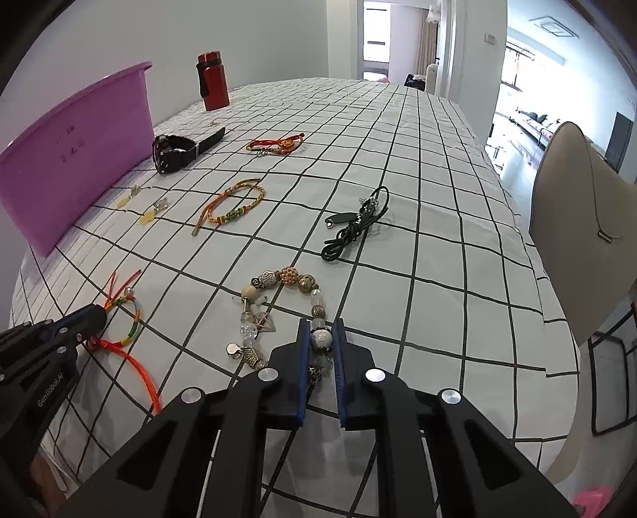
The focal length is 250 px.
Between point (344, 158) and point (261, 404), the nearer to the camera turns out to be point (261, 404).
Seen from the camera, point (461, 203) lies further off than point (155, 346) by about 8.3 centimetres.
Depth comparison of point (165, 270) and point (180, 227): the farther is point (180, 227).
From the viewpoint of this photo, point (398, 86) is 72.0 centimetres away.
